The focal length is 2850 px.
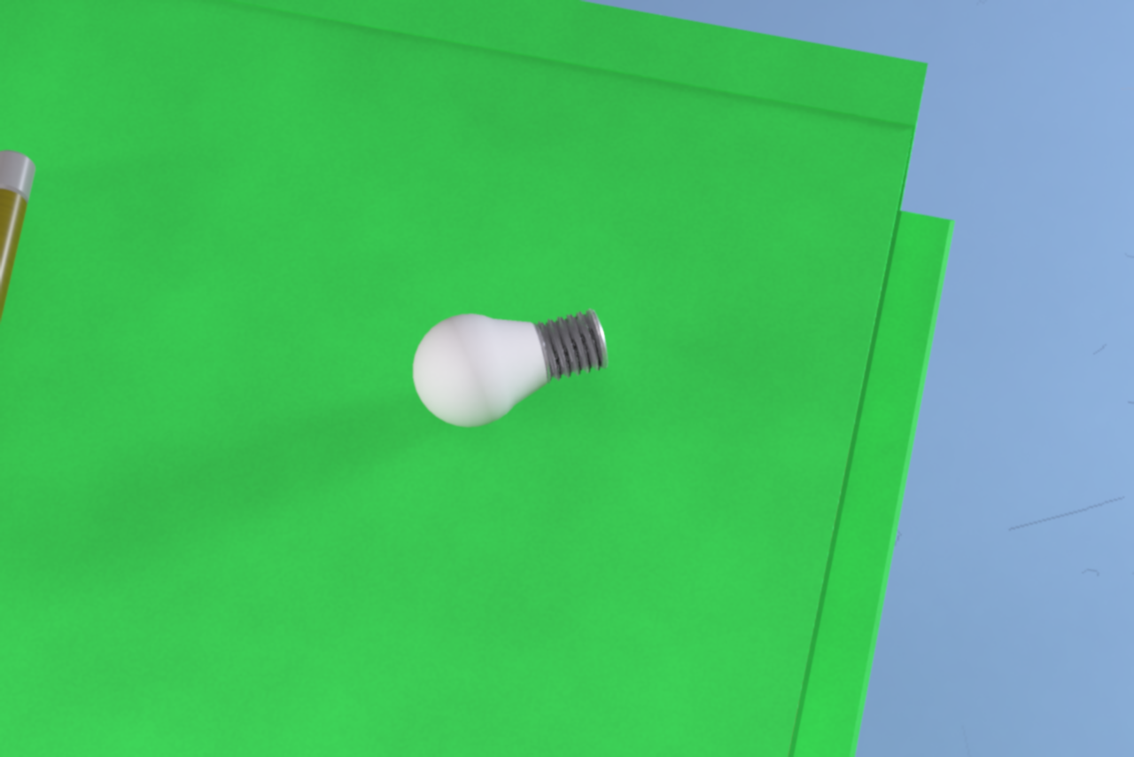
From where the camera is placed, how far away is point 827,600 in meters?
0.539

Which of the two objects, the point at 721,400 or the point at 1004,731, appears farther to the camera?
the point at 1004,731

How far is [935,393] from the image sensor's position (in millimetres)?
1021

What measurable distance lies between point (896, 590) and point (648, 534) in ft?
1.536

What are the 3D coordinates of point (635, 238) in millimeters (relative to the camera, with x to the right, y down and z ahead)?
(13, -27, 558)

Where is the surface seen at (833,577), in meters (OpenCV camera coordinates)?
(0.051, 0.038, 0.542)

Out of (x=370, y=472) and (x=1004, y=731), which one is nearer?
(x=370, y=472)

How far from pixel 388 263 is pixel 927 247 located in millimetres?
110

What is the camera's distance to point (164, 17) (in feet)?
1.919

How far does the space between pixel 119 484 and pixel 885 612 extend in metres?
0.490

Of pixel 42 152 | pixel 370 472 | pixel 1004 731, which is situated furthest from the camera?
pixel 1004 731

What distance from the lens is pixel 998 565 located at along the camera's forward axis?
3.237ft

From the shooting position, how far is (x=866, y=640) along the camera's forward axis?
0.535 metres

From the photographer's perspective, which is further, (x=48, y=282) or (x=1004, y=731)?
(x=1004, y=731)

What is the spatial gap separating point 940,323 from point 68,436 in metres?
0.549

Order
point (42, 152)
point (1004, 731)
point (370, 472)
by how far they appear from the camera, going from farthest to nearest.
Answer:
1. point (1004, 731)
2. point (42, 152)
3. point (370, 472)

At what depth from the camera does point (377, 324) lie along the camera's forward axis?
0.549 m

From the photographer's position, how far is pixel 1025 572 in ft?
3.233

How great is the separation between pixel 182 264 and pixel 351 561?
0.240 ft

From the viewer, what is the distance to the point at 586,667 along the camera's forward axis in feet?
1.683

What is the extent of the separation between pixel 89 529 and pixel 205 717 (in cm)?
4.4

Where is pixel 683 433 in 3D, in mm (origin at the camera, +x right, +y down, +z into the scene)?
(22, 10, 537)

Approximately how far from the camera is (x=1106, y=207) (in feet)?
3.476
